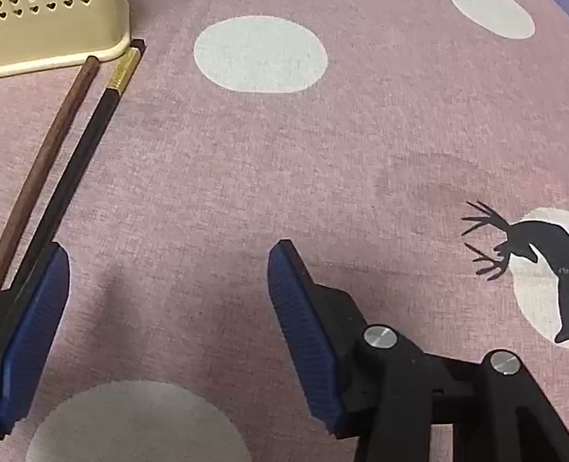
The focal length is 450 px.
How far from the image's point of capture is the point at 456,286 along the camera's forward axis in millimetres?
167

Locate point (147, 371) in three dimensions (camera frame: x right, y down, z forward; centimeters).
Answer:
(-4.2, 4.8, 13.9)

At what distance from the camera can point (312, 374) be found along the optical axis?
0.301 feet

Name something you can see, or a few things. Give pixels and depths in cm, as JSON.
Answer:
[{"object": "black chopstick", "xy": [80, 161], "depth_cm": 17.3}]

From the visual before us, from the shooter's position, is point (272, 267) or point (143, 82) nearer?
point (272, 267)

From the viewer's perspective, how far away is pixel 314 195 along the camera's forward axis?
0.182 metres

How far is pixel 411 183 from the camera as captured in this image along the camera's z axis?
0.622 feet

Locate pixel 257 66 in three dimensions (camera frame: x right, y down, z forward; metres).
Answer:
(-0.012, -0.083, 0.218)

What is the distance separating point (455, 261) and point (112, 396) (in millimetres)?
134

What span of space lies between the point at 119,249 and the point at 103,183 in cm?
3.3

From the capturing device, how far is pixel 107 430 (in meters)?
0.127

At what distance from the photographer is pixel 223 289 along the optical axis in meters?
0.157

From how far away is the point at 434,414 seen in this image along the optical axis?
8.2 cm

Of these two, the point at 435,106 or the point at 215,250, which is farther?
the point at 435,106

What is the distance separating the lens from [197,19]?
0.235m

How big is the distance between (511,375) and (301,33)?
0.695ft

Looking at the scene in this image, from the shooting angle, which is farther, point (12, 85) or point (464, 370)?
point (12, 85)

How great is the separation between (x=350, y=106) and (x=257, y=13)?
88mm
